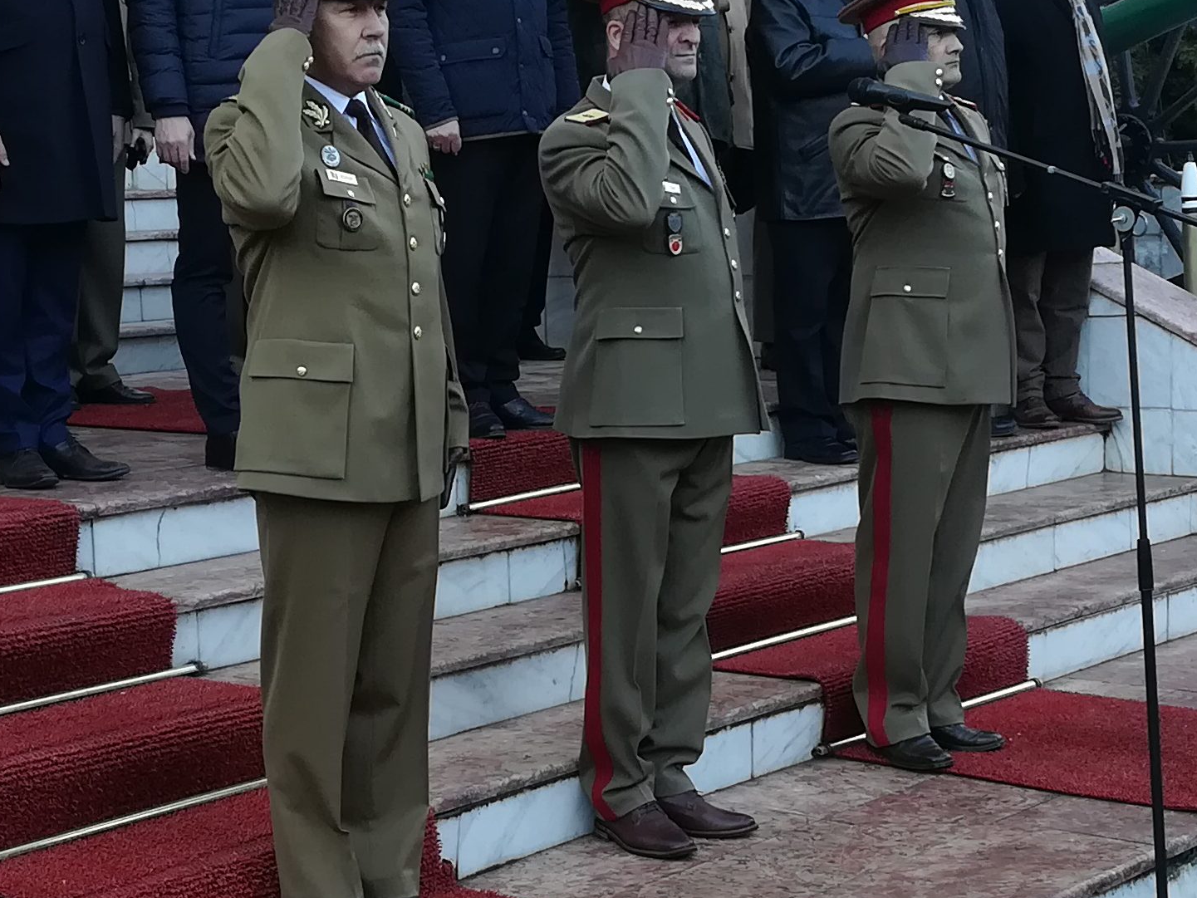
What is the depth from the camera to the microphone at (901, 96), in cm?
438.7
